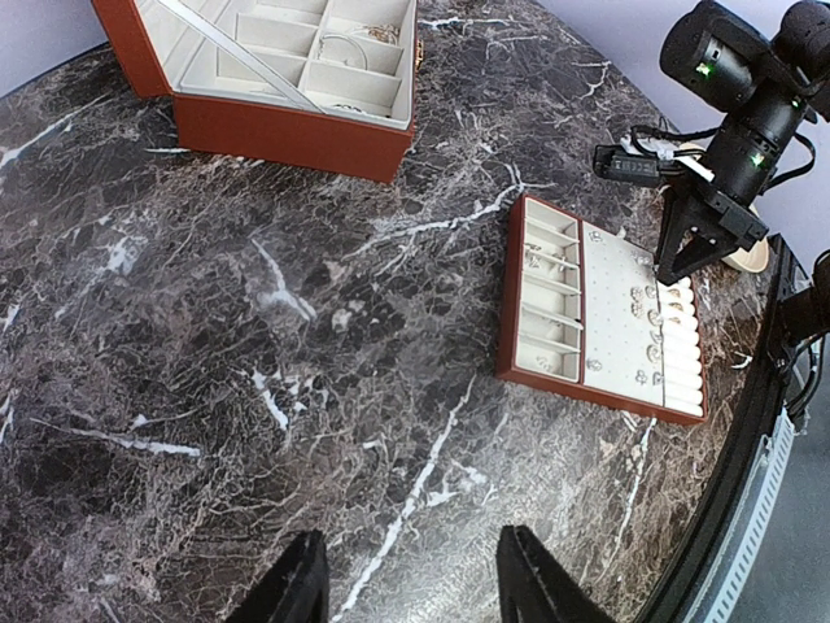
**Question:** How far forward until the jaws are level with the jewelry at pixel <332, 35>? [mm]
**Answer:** Approx. 356 millimetres.

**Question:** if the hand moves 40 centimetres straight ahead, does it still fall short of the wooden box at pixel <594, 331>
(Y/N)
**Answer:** N.

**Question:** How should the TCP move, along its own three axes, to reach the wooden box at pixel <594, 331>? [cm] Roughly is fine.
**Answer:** You'd move 14 centimetres to the right, 6 centimetres down and 23 centimetres forward.

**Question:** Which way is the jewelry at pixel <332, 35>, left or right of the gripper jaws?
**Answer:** Left, no doubt.

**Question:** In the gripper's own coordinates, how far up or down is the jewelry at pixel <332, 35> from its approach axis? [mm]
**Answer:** The up/down move of the end effector in its own frame that lines it up with the jewelry at pixel <332, 35> is 176 millimetres up.

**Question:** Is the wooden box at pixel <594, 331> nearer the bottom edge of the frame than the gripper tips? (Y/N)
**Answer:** N.

